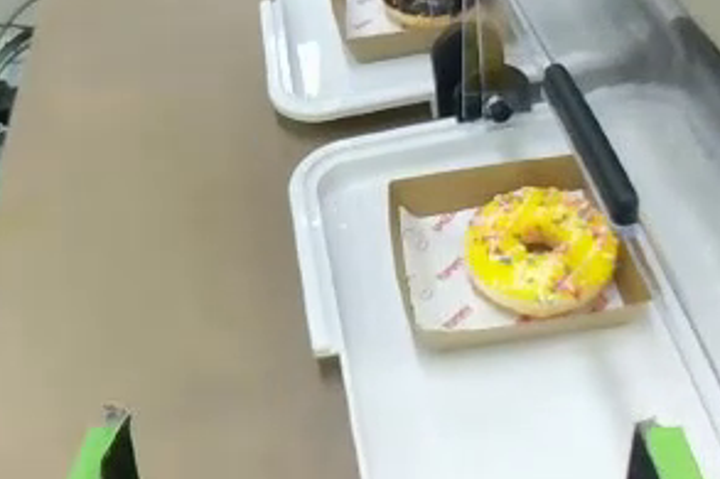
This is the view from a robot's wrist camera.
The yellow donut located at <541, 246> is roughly 9.0 centimetres across.
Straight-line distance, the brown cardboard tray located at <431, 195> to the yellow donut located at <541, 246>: 9.0 centimetres.
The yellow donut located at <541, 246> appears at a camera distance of 53.8 centimetres.
